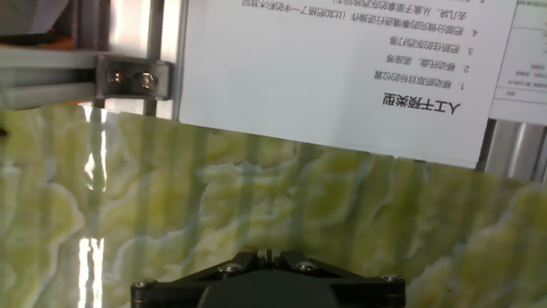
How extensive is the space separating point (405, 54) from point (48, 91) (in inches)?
8.55

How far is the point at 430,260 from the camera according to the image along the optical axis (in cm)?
28.4

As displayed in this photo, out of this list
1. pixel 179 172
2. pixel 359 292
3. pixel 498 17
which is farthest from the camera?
pixel 179 172

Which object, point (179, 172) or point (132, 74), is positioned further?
point (179, 172)

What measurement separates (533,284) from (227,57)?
274mm

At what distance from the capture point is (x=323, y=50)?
10.43 inches

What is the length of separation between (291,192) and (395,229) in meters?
0.080

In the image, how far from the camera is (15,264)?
0.321m

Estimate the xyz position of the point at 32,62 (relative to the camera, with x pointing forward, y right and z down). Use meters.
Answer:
(0.192, -0.120, -0.044)

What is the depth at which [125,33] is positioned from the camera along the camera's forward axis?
278 millimetres

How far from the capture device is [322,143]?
27.6 cm

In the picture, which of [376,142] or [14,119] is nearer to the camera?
[376,142]

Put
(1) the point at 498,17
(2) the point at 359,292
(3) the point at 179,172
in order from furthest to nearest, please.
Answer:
(3) the point at 179,172 > (1) the point at 498,17 > (2) the point at 359,292

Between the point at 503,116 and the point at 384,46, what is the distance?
0.305ft

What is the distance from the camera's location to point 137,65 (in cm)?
26.7

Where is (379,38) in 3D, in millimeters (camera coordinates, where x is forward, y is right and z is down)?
(260, 69, -75)

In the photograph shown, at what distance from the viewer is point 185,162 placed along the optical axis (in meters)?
0.290

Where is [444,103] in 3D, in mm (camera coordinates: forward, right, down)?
(263, 114, -32)

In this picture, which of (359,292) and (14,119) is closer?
(359,292)

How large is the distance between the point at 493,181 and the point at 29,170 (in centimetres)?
34.6

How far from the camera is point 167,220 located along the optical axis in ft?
0.985

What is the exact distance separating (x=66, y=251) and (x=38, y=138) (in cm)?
9.3

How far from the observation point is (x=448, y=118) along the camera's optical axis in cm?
26.4
